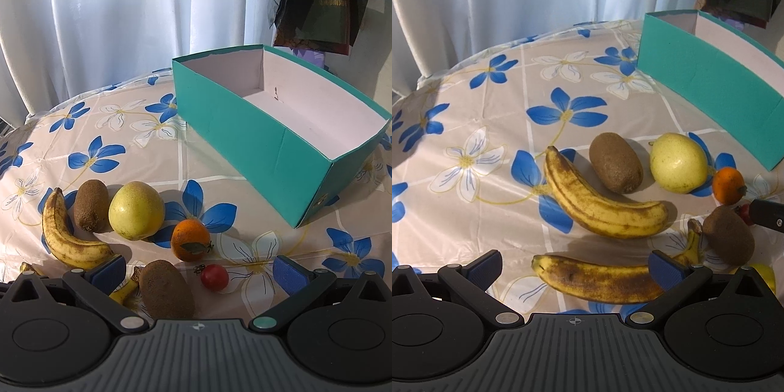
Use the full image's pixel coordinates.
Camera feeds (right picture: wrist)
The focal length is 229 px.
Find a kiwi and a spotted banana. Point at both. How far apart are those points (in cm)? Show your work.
Kiwi: pixel (615, 166), depth ~ 21.4 cm
Spotted banana: pixel (598, 279), depth ~ 17.4 cm
Gap in the image plane ~ 9.7 cm
Depth gap = 21.4 - 17.4 = 4.0 cm
Total distance = sqrt(gap in the image plane**2 + depth gap**2) = sqrt(9.7**2 + 4.0**2) = 10.5 cm
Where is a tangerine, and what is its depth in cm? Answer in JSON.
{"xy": [728, 185], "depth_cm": 20.3}
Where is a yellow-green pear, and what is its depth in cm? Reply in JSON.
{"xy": [679, 162], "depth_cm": 19.9}
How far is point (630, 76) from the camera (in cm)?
32.9
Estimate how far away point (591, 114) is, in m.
0.29
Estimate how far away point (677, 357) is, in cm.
4.2
